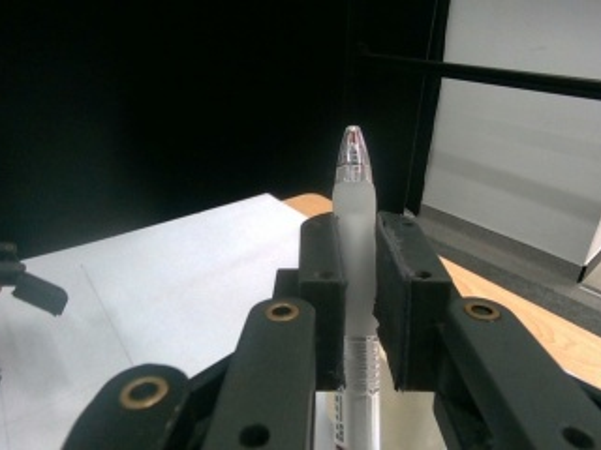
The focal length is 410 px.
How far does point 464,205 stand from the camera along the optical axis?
185.3 centimetres

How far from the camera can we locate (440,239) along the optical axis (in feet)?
6.01

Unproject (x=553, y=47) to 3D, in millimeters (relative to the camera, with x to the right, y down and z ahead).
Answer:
(865, -608, 1346)

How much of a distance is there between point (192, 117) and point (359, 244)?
106.9 centimetres

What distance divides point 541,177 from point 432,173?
1.659 feet

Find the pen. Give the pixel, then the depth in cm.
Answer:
(354, 216), 9.5 cm

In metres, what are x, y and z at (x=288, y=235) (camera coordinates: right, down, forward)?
(-0.016, 0.014, 0.567)

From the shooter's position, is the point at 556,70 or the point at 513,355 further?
the point at 556,70

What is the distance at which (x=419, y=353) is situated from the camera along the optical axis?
0.07 meters

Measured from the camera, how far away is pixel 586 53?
127.6 centimetres

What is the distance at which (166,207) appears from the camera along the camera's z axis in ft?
3.68

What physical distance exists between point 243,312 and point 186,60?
80.8 cm

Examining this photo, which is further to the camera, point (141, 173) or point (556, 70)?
point (556, 70)

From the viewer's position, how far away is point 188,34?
1.00 meters

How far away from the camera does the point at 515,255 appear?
5.571 ft

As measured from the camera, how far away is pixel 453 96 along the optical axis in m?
1.74

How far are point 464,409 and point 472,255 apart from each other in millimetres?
1787

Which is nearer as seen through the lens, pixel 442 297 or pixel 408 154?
pixel 442 297
